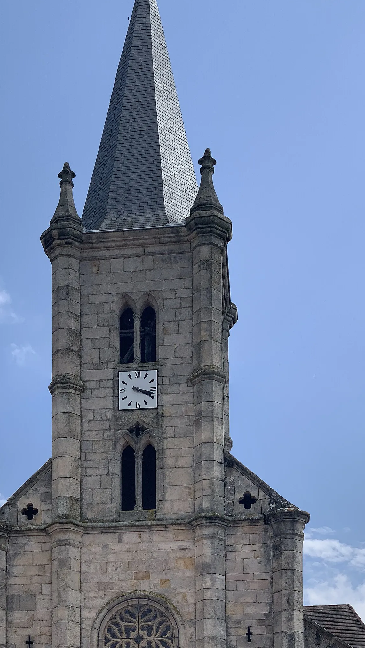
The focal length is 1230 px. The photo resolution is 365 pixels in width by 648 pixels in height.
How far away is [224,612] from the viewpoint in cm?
3074

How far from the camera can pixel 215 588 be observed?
101 feet

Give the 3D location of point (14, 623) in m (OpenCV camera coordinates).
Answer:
(-4.30, 7.66, 31.15)

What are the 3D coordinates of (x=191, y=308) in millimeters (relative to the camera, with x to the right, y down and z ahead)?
(249, -404, 33348)

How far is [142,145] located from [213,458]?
34.4ft

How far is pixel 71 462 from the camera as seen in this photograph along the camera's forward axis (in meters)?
32.0

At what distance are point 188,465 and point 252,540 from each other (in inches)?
101

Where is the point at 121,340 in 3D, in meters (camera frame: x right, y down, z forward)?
(-1.68, 0.47, 33.73)

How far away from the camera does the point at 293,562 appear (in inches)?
1207

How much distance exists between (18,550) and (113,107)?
1478cm

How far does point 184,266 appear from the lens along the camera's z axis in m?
33.9

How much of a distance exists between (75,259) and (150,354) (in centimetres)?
334

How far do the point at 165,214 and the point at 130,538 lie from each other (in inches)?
363

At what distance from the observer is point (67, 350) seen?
32.9 m

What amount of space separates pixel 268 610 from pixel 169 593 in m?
2.55

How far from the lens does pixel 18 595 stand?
1237 inches

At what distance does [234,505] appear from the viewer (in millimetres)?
31728

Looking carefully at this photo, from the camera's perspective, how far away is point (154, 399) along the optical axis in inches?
1286
